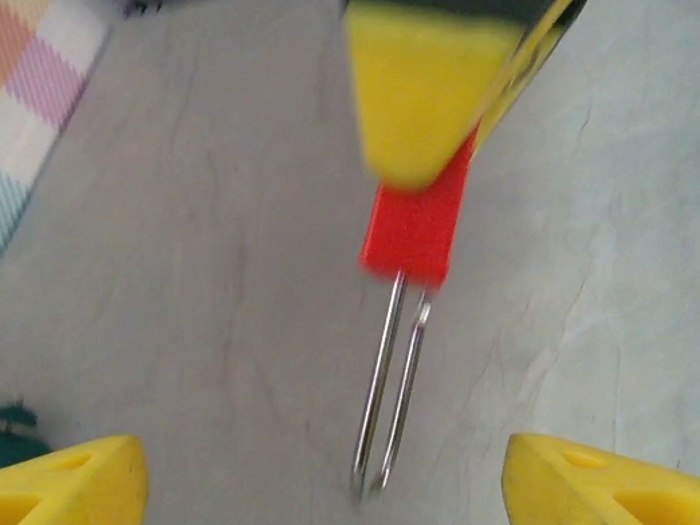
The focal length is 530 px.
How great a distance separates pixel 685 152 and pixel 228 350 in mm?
352

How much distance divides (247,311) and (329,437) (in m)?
0.125

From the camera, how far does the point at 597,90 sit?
15.80 inches

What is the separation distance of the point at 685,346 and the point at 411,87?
0.282 metres

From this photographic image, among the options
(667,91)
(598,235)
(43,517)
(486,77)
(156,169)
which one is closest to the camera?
(43,517)

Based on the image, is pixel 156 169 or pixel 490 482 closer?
pixel 490 482

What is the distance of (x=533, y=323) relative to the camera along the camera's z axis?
342 millimetres

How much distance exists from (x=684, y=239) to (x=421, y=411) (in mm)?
194

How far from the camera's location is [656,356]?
31.0cm

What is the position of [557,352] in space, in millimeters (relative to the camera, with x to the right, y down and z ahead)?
(127, 56, 329)

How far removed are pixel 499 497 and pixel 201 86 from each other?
498 mm

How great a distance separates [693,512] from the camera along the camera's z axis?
0.231 feet

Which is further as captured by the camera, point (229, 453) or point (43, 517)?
point (229, 453)

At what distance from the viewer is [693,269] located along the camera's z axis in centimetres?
32.3

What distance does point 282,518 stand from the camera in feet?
1.116

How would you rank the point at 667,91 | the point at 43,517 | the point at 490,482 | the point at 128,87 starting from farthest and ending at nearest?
1. the point at 128,87
2. the point at 667,91
3. the point at 490,482
4. the point at 43,517

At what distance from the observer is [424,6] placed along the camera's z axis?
0.096 meters

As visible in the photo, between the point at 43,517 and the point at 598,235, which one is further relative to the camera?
the point at 598,235

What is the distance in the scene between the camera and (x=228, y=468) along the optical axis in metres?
0.368

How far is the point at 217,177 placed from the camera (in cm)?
50.4

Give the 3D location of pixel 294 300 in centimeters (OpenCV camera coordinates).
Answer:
(-4.4, 3.0, 41.1)

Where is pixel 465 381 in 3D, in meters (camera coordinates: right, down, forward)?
(0.074, 0.076, 0.340)

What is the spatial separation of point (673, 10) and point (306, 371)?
387 mm
